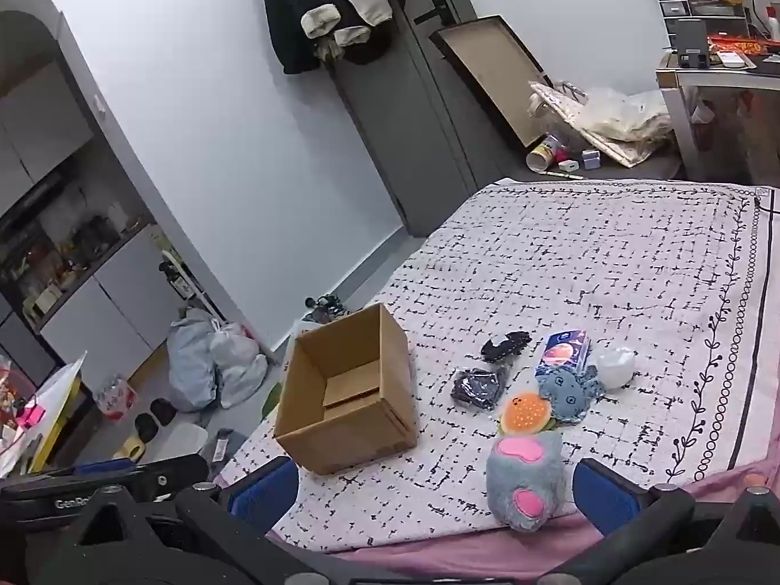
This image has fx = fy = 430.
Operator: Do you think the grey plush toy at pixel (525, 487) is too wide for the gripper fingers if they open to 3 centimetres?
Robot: yes
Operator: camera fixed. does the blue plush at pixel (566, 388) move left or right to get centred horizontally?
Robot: left
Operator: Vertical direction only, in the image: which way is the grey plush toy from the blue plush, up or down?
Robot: down
